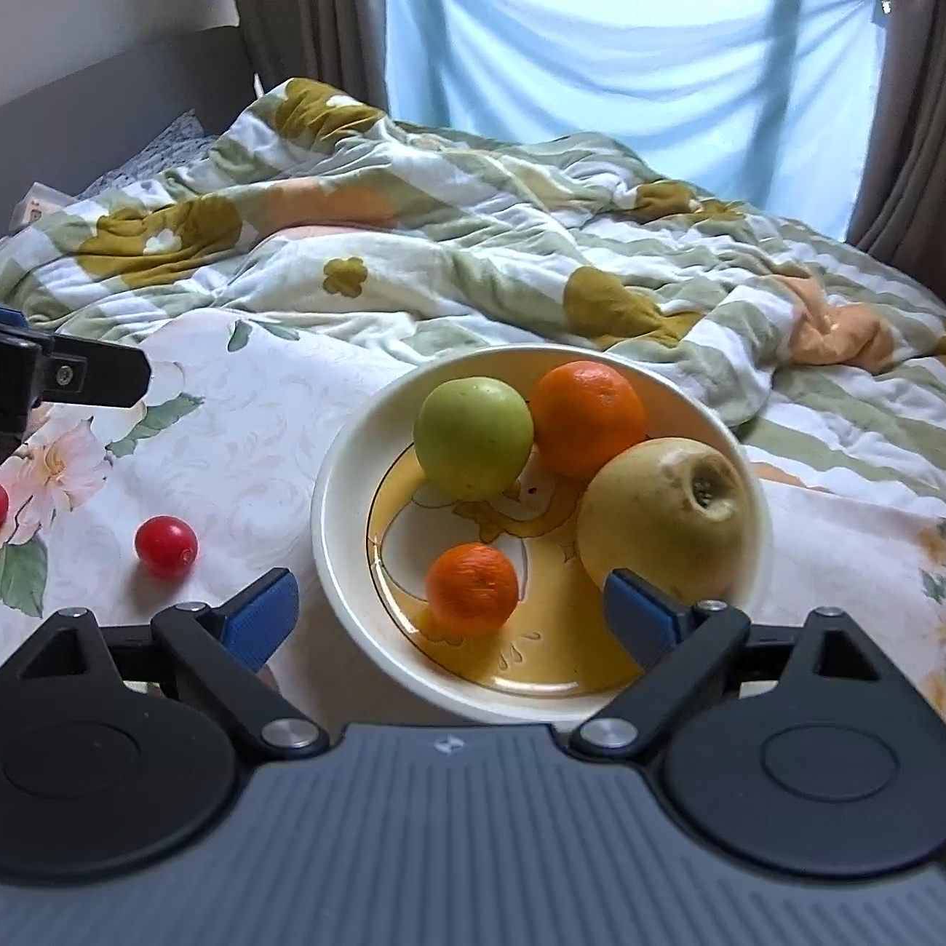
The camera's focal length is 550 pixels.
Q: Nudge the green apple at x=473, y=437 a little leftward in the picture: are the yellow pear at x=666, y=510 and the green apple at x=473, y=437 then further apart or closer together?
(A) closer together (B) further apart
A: (B)
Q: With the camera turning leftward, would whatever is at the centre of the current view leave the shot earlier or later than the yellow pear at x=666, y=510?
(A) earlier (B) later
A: (B)
